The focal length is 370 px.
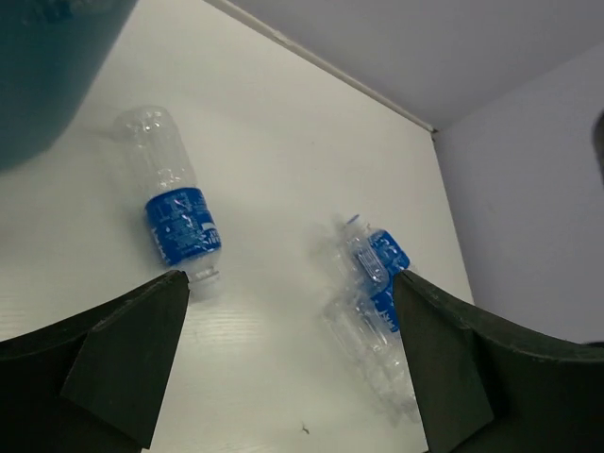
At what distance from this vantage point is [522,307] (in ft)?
2.65

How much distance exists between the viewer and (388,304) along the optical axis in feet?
1.77

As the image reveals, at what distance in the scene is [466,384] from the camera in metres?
0.08

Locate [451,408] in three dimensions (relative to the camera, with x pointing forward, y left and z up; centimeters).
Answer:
(9.0, -3.6, -4.3)

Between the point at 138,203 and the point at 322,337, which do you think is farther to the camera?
the point at 322,337

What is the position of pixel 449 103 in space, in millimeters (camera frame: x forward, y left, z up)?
(939, -371, 329)

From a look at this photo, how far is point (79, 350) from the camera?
76mm

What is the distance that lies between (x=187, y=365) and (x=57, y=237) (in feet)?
0.57

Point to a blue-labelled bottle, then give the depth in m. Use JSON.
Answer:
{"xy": [176, 211], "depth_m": 0.367}

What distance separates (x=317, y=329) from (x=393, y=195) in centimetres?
35.3

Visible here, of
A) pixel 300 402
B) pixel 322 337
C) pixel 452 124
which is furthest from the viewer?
pixel 452 124

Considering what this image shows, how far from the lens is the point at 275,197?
1.729 feet

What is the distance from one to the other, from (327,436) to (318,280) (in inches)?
7.91

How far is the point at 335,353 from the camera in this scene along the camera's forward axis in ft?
1.68

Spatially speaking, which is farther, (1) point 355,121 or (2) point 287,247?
(1) point 355,121

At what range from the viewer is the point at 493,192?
2.941 feet

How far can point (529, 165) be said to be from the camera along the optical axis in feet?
2.76

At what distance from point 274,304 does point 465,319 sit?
39.6 centimetres
